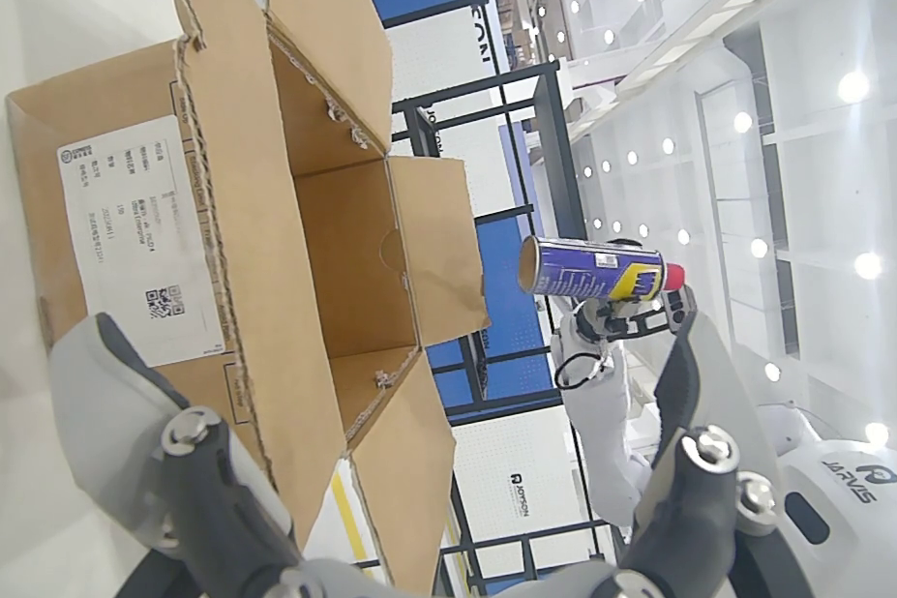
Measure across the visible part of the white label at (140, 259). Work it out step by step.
Actual size ≈ 12.7 cm
Endpoints: (114, 131), (163, 364)
Size in pixels = √((163 − 114)² + (364 − 131)²) = 238 px
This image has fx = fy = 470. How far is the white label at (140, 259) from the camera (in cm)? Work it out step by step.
Depth = focal length × actual size ÷ size in pixels = 470 × 12.7 ÷ 238 = 25.1 cm
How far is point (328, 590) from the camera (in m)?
0.06
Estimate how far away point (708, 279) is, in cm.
574.8
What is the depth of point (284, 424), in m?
0.14
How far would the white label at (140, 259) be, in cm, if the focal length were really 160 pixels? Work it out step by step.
Depth = focal length × actual size ÷ size in pixels = 160 × 12.7 ÷ 238 = 8.5 cm
